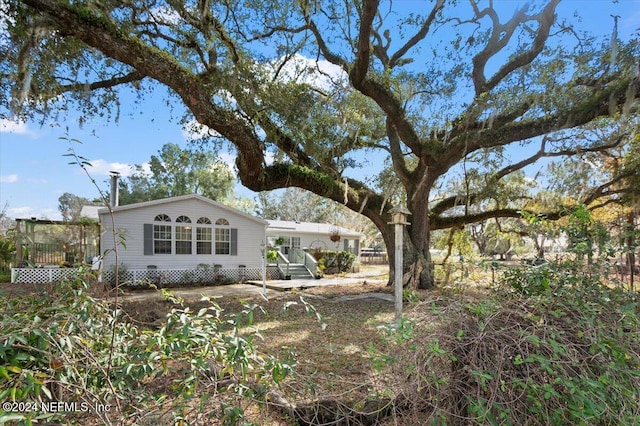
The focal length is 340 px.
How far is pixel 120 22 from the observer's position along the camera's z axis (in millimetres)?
7020

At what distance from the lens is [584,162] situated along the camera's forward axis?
11594 mm

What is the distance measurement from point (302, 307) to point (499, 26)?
8.89 metres

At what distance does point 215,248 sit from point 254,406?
12059mm

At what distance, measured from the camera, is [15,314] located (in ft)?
6.23

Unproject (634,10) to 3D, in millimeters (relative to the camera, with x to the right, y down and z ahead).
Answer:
(6781, -4366, 7336)

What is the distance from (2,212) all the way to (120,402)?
10.7 m

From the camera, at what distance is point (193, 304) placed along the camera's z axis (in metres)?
8.67

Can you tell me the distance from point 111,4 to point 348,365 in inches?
317

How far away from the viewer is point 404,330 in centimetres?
198

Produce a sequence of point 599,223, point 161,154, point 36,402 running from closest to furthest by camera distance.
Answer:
point 36,402 → point 599,223 → point 161,154

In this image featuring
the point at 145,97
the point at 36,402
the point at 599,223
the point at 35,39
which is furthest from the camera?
the point at 145,97

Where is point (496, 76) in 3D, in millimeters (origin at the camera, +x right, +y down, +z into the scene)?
(4879, -3773, 9406)

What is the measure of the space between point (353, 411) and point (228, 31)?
9.16 metres

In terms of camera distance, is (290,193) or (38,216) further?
(290,193)

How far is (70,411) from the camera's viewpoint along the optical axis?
1.75 m

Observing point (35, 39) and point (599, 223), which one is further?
point (35, 39)

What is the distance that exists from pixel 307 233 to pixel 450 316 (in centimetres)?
1943

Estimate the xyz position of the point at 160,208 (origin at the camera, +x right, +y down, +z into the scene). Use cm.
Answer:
(-622, -18, 1327)

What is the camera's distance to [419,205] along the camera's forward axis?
11203mm

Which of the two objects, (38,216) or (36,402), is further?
(38,216)

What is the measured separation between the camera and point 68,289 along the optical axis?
2.29 m

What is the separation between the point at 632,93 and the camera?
6738mm
